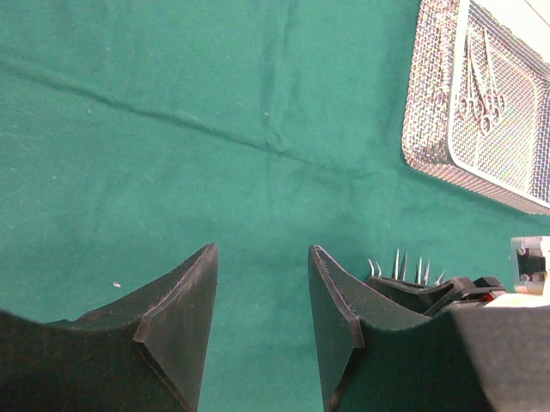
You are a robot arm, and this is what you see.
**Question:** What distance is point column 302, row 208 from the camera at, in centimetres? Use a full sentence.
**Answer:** Measured from the camera, point column 302, row 208 is 33.0cm away.

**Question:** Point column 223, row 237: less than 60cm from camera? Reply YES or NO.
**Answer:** YES

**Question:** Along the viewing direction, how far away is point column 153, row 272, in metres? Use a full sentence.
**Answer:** The camera is separated from point column 153, row 272 by 0.262m.

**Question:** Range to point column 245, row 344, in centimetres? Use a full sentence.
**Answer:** Along the camera's viewing axis, point column 245, row 344 is 30.3cm out.

